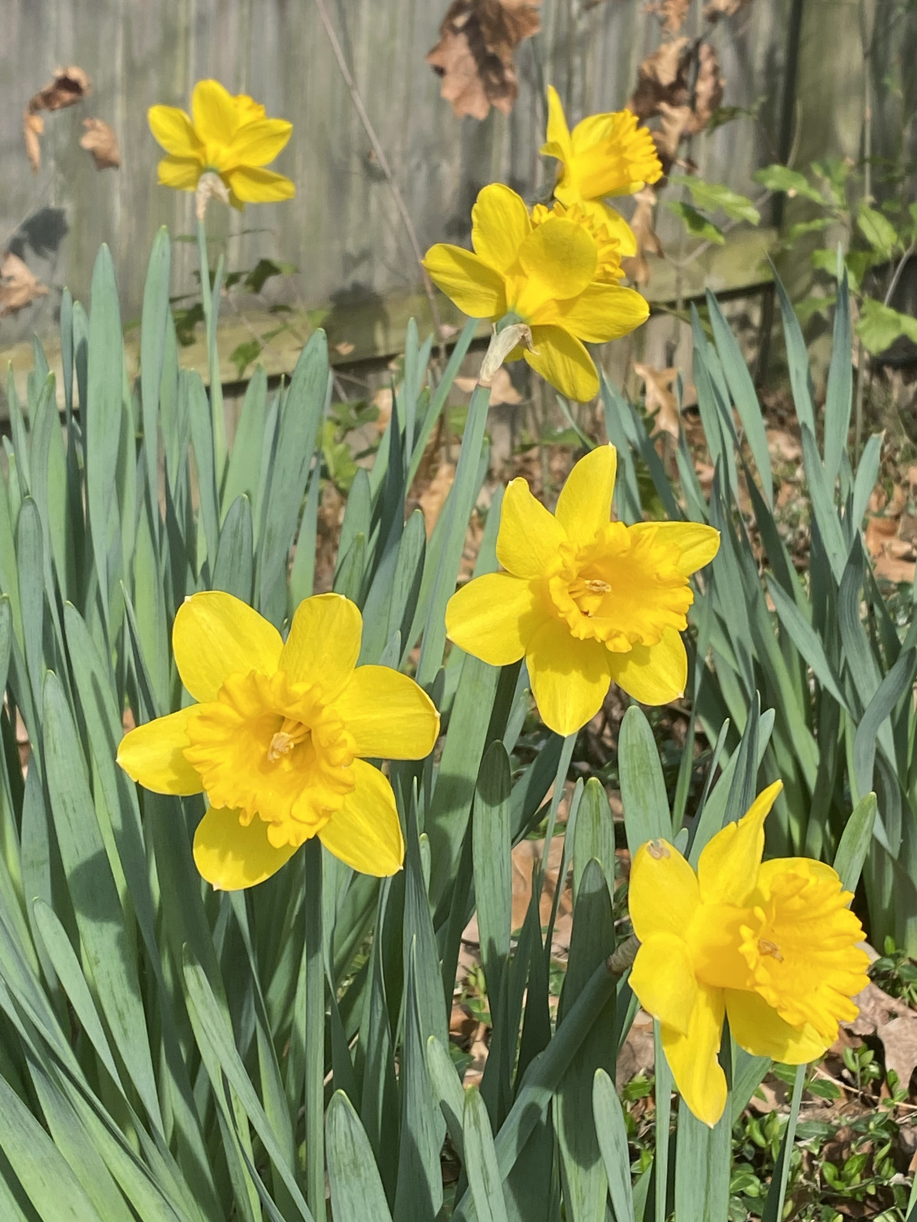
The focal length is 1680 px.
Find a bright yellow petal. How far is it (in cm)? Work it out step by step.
Position in the image: (700, 1057)
Edges: (700, 985), (700, 1119)
Size in pixels = 1119 - 985 = 134 px
Actual size ~ 3.8 cm
Distance from the camera = focal length * actual size / size in pixels = 1680 * 3.8 / 134 = 47.6 cm
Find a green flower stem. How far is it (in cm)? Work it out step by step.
Position in the image: (212, 356)
Edges: (202, 219), (212, 566)
Size in pixels = sqrt((212 - 202)**2 + (566 - 219)**2) = 347 px
Actual size ~ 15.0 cm
Distance from the camera = focal length * actual size / size in pixels = 1680 * 15.0 / 347 = 72.6 cm
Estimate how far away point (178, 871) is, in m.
0.54
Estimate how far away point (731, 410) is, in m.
0.72
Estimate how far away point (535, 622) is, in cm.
50.6
